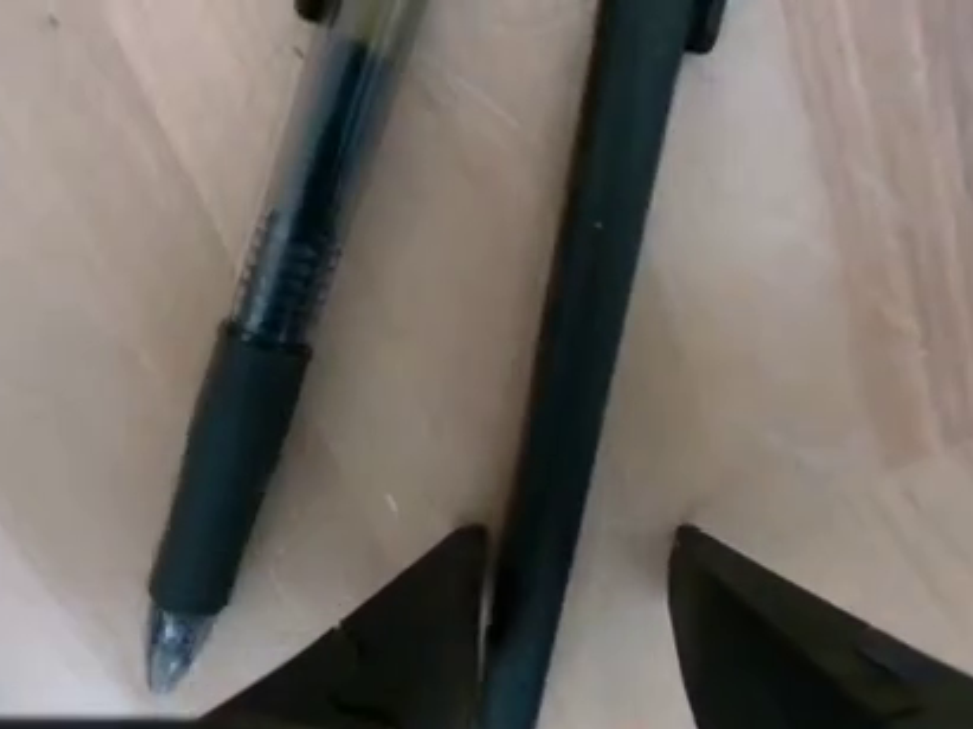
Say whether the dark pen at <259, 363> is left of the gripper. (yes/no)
yes
